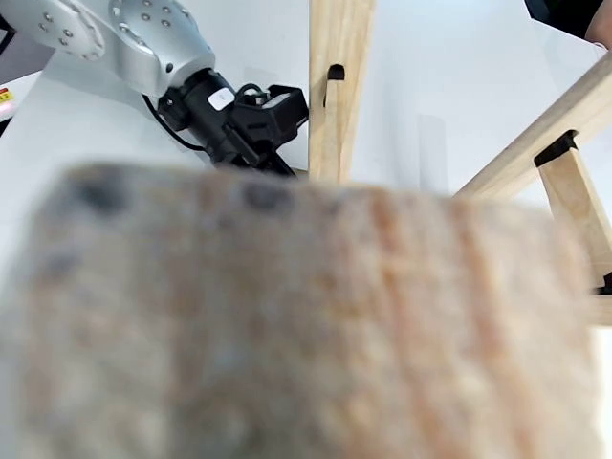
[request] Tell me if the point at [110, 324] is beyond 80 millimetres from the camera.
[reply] No.
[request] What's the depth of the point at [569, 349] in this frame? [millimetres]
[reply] Approximately 53 millimetres.
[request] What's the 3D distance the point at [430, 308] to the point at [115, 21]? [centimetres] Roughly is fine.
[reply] Approximately 26 centimetres.
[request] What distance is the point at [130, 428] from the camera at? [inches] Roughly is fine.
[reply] Approximately 2 inches.
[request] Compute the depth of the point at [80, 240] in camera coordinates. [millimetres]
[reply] Approximately 65 millimetres.
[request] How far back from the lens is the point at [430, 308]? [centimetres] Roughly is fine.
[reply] Approximately 6 centimetres.
